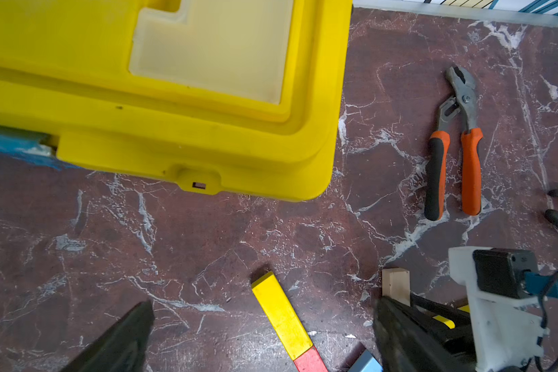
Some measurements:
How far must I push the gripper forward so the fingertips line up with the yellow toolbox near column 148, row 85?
0.044 m forward.

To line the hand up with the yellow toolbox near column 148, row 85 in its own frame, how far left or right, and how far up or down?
Go 0.049 m to the left and 0.079 m up.

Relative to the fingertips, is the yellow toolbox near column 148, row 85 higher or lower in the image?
The yellow toolbox near column 148, row 85 is higher in the image.

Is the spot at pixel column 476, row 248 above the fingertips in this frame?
Yes.

